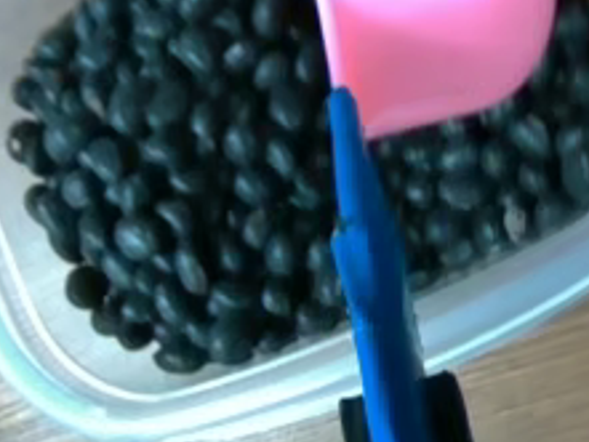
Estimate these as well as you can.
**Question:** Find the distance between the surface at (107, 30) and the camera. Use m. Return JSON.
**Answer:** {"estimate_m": 0.198}

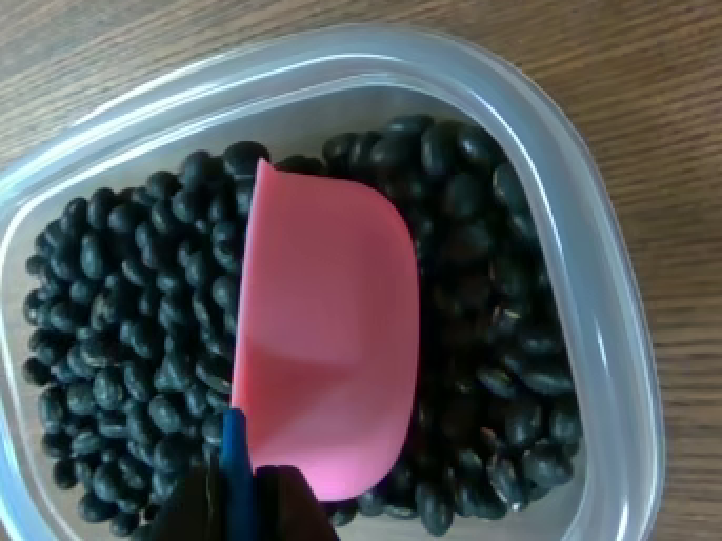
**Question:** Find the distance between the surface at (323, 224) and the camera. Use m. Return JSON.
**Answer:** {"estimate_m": 0.137}

